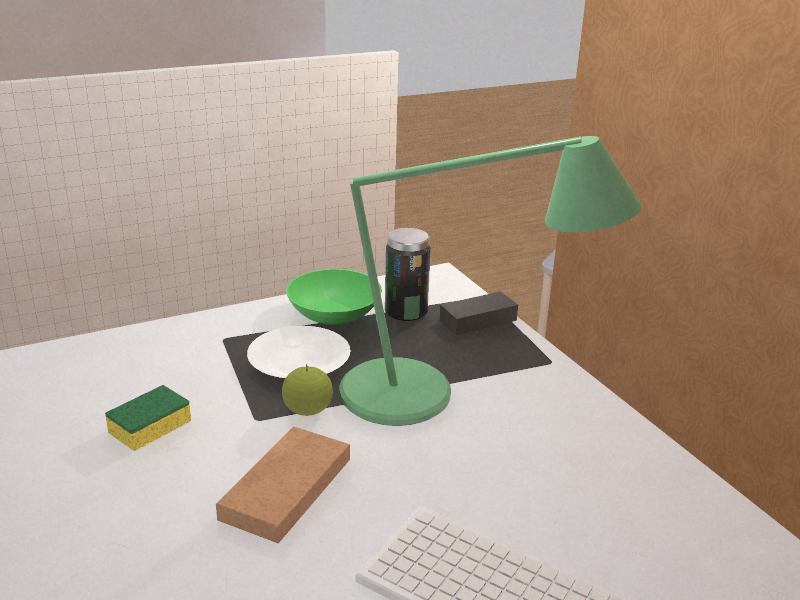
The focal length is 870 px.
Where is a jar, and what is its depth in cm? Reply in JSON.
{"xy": [407, 274], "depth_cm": 137.8}
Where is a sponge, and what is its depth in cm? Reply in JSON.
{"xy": [148, 417], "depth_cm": 111.3}
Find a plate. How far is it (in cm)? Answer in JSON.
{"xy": [298, 350], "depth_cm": 132.4}
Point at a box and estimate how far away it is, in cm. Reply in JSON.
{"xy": [283, 484], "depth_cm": 101.4}
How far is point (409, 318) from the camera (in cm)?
141.5
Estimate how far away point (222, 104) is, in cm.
156.5
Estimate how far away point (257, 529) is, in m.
0.969
